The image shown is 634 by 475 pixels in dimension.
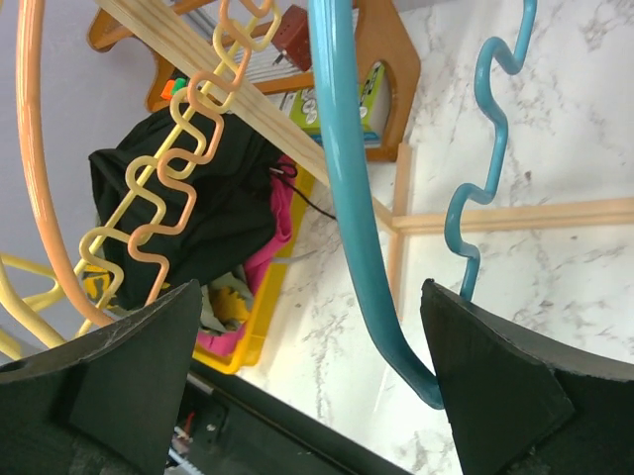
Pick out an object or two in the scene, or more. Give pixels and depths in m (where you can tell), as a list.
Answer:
- teal hanger (347, 198)
- yellow basket (260, 332): 0.603 m

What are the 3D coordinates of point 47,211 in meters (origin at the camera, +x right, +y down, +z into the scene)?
(-0.123, -0.012, 0.176)

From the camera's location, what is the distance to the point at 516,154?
1.657 ft

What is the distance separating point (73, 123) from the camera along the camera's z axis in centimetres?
74.4

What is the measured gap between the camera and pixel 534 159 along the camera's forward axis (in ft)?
1.606

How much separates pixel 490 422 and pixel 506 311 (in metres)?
0.401

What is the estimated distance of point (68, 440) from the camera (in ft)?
0.229

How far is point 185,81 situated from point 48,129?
0.269m

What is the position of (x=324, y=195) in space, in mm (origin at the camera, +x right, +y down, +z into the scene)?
(16, -73, 663)

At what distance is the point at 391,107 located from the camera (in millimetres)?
596

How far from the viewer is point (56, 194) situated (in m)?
0.740

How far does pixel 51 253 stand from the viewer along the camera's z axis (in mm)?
186

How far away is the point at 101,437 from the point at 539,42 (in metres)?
0.667

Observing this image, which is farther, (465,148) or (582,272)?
(465,148)

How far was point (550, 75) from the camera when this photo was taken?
516 mm

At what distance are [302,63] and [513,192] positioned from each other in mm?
333

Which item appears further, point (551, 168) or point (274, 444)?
point (274, 444)

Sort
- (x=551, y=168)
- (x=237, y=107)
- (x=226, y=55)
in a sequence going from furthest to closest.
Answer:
(x=551, y=168)
(x=237, y=107)
(x=226, y=55)
